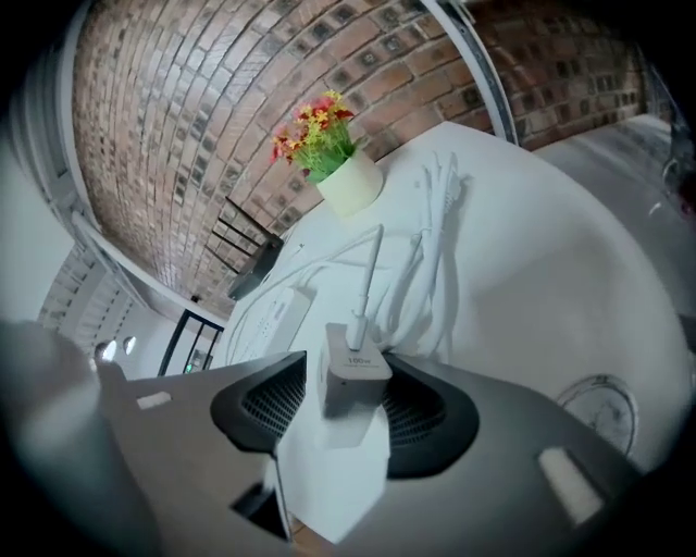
Need depth of the flowers at column 315, row 136 from the camera. I need it in m. Tell me briefly.

0.174 m or so.

Is the spot at column 452, row 219 farther from the camera than the spot at column 287, row 165, or is it the other way around? Answer in a sentence.

My answer is the spot at column 287, row 165.

How far away from the viewer does the spot at column 334, row 262 sit in m? Tell me briefly.

About 0.230 m.

